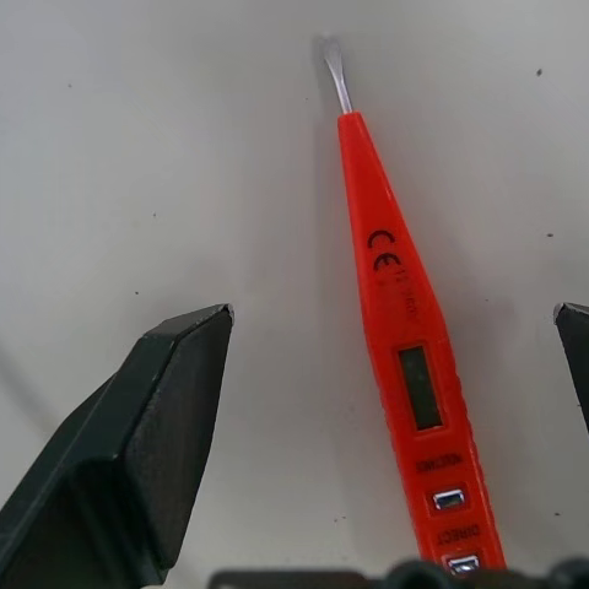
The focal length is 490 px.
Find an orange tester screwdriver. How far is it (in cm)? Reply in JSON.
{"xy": [408, 338], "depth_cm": 9.9}
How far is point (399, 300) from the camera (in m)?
0.099
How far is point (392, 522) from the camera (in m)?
0.109
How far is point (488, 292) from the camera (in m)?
0.108
